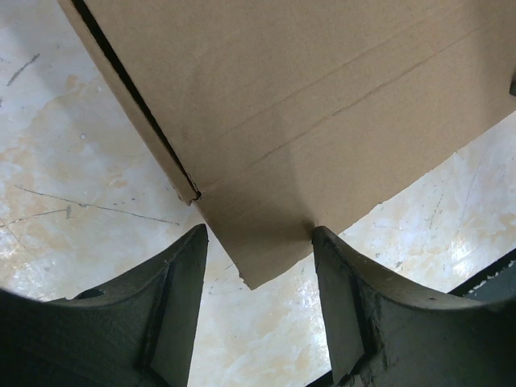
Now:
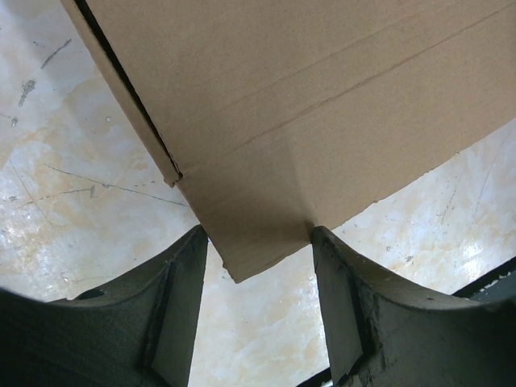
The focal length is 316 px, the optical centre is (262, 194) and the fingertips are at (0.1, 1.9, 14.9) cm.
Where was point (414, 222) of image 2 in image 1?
[403, 228]
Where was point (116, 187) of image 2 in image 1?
[94, 206]
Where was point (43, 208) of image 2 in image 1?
[15, 231]
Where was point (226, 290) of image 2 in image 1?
[213, 306]
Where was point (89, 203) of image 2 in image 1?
[66, 224]
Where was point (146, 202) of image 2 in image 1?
[126, 220]
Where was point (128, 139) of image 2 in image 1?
[106, 156]
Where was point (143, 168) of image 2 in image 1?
[122, 185]
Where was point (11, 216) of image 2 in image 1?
out of view
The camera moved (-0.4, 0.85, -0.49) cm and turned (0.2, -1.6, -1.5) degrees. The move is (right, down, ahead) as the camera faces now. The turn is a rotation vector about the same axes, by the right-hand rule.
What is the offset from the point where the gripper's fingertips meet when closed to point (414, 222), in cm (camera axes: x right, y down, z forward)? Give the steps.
In image 1: (403, 228)
Lens distortion: small
Corrected for the turn = (403, 228) rotated by (-0.2, 1.6, 1.5) degrees = (413, 233)
Disparity in y = 233 - 222 = 11 px
Pixels from centre = 233 - 194 = 39 px
Depth = (focal length * move down - pixels from centre * move ahead) / disparity = (316 * 0.85 - 39 * (-0.49)) / 11 = (268.6 - (-19.11)) / 11 = 287.71 / 11 = 26.2 cm
Right of the camera: about 12.8 cm
Down from the camera: about 2.4 cm
From the fingertips = (right, down, depth) - fingertips = (12.8, 2.4, 26.2) - (0.1, 1.9, 14.9) = (12.7, 0.5, 11.3) cm
If I closed now, would that point be between the fingertips? no
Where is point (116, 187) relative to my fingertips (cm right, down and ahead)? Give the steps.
In image 1: (94, 206)
Lens distortion: small
Corrected for the turn = (94, 206) rotated by (-0.2, 1.6, 1.5) degrees = (105, 203)
Disparity in y = 203 - 187 = 16 px
Pixels from centre = 203 - 194 = 9 px
Depth = (focal length * move down - pixels from centre * move ahead) / disparity = (316 * 0.85 - 9 * (-0.49)) / 16 = (268.6 - (-4.41)) / 16 = 273.01 / 16 = 17.1 cm
Right of the camera = (x - centre x) * depth / focal length = (116 - 262) * 17.1 / 316 = -7.9 cm
Down from the camera = (y - centre y) * depth / focal length = (187 - 194) * 17.1 / 316 = -0.4 cm
From the fingertips = (right, down, depth) - fingertips = (-7.9, -0.4, 17.1) - (0.1, 1.9, 14.9) = (-8.0, -2.3, 2.2) cm
If I closed now, would that point be between the fingertips? no
